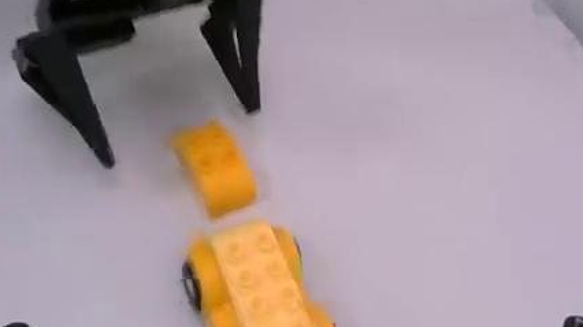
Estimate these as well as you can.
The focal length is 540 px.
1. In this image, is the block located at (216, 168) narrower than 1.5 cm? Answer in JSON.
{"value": false}
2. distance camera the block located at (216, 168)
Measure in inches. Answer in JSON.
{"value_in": 12.7}
